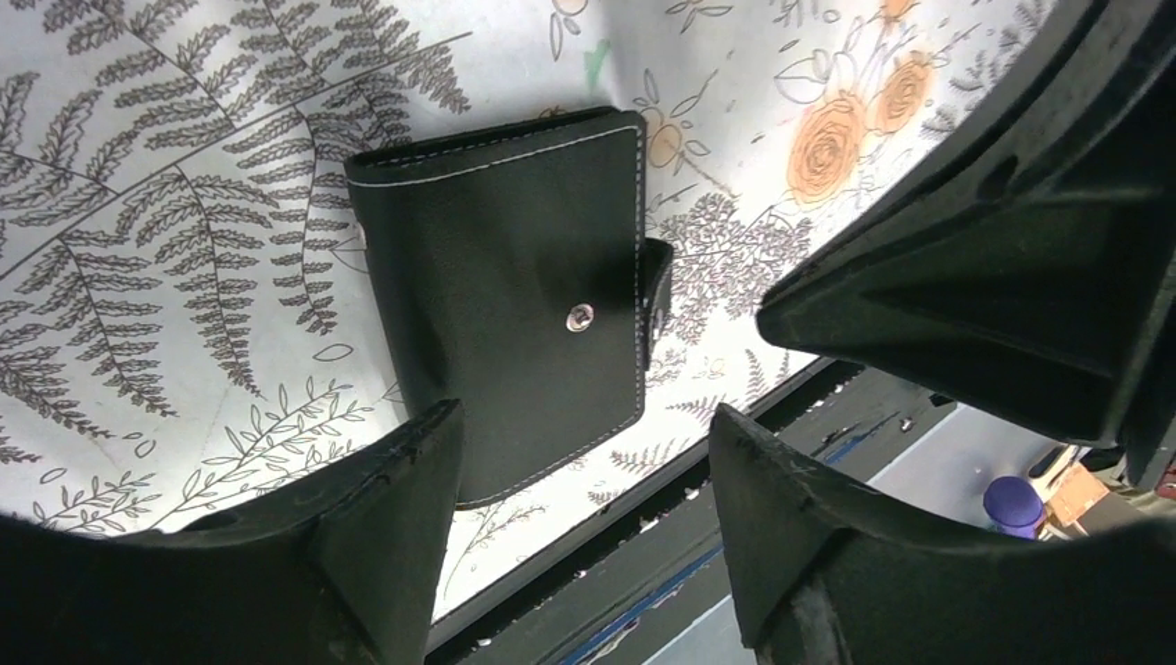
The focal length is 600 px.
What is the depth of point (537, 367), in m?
0.168
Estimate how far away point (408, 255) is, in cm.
13.3
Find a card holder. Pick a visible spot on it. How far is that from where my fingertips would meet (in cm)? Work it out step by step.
Where the fingertips would meet: pixel (582, 414), depth ≈ 14.9 cm
Card holder: pixel (520, 269), depth ≈ 15.0 cm
Ahead = object depth − fingertip depth = 15.0 − 14.9 = 0.1 cm
Right of the fingertips ≈ -1.5 cm
Down from the fingertips ≈ -3.6 cm
Straight-line distance = √(ahead² + right² + down²) = √(0.1² + (-1.5)² + (-3.6)²) = 3.9 cm
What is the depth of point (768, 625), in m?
0.099
